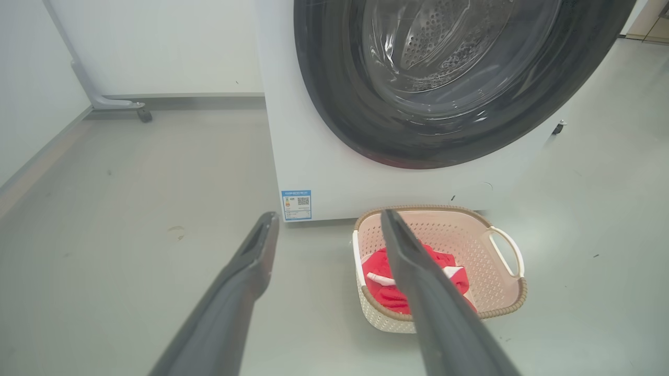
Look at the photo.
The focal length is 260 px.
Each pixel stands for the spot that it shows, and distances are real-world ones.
**For the log: distance between the spot at pixel column 614, row 182 and the spot at pixel column 348, row 138?**
around 1.087 metres

**Looking at this photo, what's the depth of the spot at pixel column 362, row 340?**
around 0.487 metres

**Find the basket and give the pixel. Not visible? Then just say 'unknown'.**
column 470, row 251

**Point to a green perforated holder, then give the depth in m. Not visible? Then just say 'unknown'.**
unknown

